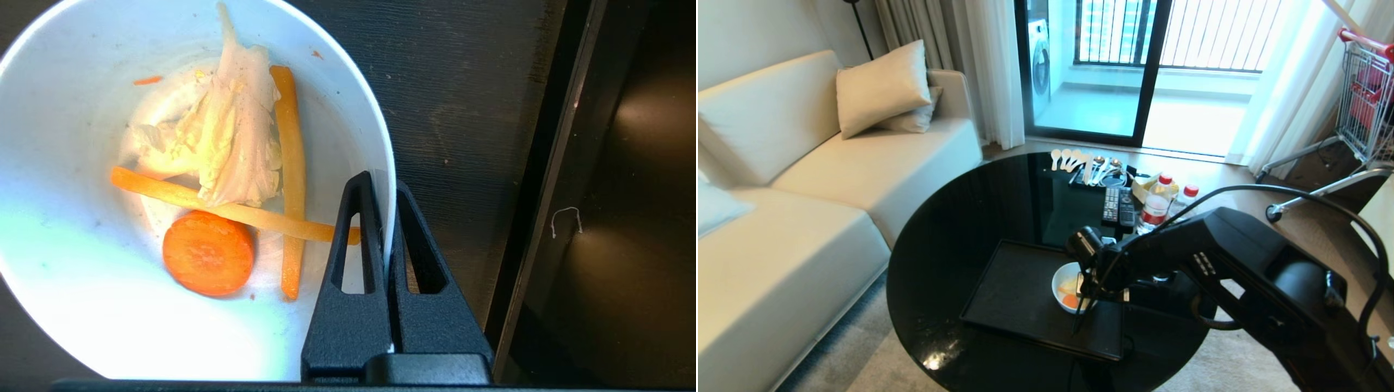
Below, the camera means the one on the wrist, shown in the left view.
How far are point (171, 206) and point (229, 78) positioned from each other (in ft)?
0.215

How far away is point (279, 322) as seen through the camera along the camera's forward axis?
16.0 cm

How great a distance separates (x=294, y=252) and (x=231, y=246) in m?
0.028

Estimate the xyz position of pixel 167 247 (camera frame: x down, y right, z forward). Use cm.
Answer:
(2.3, -8.2, 15.6)

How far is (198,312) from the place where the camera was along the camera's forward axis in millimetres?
156

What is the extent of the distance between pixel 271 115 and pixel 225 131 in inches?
0.81

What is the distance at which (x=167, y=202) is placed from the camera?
0.162 meters

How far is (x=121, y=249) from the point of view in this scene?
0.490 feet

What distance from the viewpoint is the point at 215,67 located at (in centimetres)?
14.8

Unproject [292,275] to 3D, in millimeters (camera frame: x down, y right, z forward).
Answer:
(37, -28, 167)

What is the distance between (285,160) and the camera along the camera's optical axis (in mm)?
155

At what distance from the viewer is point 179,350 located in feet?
0.465

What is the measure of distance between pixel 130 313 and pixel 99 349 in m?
0.017

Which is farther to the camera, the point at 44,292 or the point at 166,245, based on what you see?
the point at 166,245

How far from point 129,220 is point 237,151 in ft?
0.193

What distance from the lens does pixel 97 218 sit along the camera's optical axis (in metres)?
0.144

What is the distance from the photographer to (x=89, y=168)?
0.142 meters

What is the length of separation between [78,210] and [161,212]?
0.103 ft

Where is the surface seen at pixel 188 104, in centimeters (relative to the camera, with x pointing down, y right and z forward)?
(-4.1, -7.3, 15.5)
